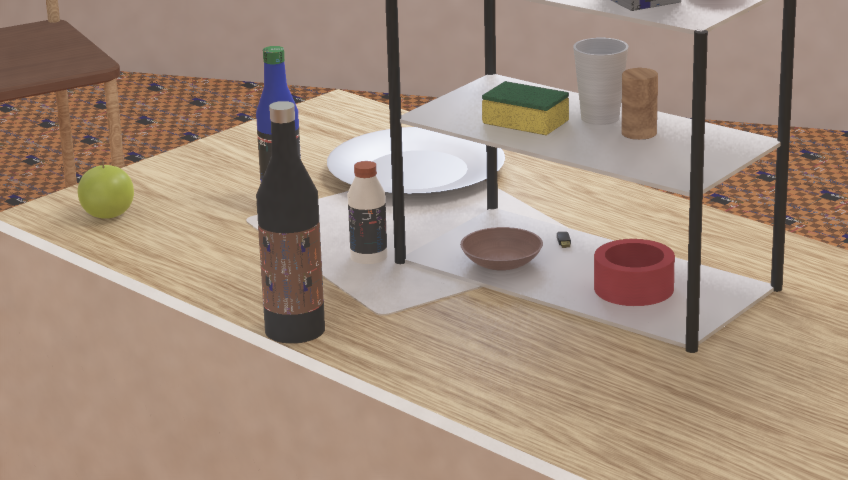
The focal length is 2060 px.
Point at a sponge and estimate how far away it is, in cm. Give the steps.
Pixel: (525, 108)
Edges: (482, 100), (568, 115)
Apparent span = √((568 - 482)² + (115 - 100)²) = 87 px
Real span ≈ 11.1 cm
Distance = focal length × real span / apparent span = 2060 × 11.1 / 87 = 262.8 cm
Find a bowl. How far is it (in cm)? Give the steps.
Pixel: (501, 247)
Edges: (461, 248), (540, 248)
Apparent span = 540 - 461 = 79 px
Real span ≈ 10.5 cm
Distance = focal length × real span / apparent span = 2060 × 10.5 / 79 = 273.8 cm
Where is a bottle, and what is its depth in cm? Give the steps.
Pixel: (289, 238)
Edges: (281, 101), (296, 342)
Apparent span = √((296 - 281)² + (342 - 101)²) = 241 px
Real span ≈ 30.7 cm
Distance = focal length × real span / apparent span = 2060 × 30.7 / 241 = 262.4 cm
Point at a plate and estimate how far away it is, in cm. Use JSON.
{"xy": [422, 160], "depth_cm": 309.3}
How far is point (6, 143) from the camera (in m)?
5.390
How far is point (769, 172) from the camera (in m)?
5.068
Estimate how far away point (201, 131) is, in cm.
543.2
